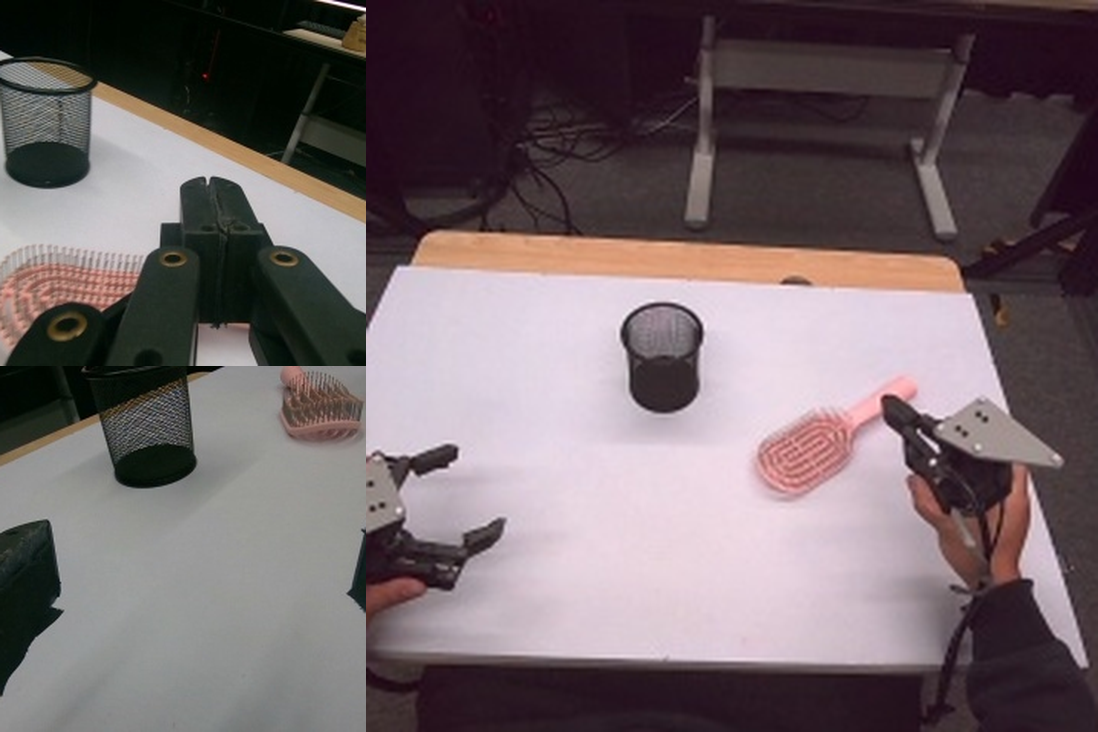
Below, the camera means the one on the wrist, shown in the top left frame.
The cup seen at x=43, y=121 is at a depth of 0.281 metres.
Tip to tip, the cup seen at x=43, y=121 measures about 0.125 metres.
